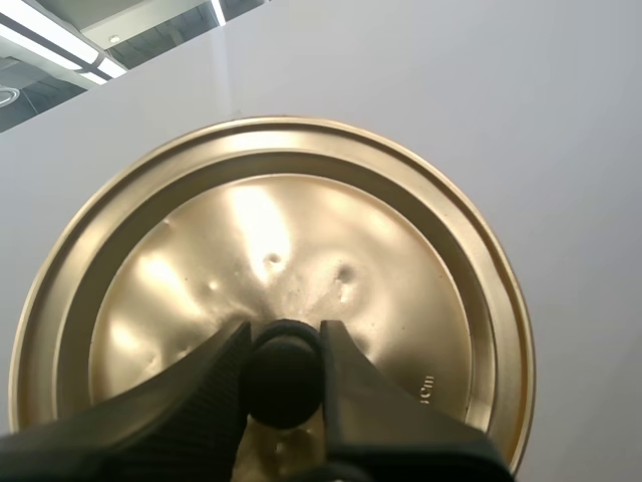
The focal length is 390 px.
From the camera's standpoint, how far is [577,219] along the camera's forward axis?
39.4cm

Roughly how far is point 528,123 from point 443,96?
0.300 ft

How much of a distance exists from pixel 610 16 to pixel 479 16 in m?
0.141

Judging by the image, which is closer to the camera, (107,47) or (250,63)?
(250,63)

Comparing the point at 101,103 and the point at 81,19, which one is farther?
the point at 81,19

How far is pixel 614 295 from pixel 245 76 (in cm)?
45.5

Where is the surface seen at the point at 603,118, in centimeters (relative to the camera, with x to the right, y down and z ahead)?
(28.8, -12.7, 40.4)

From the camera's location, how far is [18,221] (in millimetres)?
380

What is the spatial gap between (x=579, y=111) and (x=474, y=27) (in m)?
0.143

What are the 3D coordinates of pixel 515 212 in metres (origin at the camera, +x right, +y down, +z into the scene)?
(0.189, -0.028, 0.393)

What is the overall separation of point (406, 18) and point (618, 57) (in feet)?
0.758

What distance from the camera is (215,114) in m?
0.402

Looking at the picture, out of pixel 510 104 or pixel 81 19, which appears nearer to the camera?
pixel 510 104

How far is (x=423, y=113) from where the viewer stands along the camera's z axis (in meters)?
0.406

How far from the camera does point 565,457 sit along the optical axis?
1.465 ft

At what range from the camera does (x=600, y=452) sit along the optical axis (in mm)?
452

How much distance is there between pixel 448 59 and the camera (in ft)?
1.364

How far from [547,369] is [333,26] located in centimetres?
43.8

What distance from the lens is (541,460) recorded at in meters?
0.443

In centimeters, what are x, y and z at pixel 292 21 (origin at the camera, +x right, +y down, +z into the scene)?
(-3.9, -23.7, 42.0)

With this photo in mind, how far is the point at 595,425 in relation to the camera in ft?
1.453
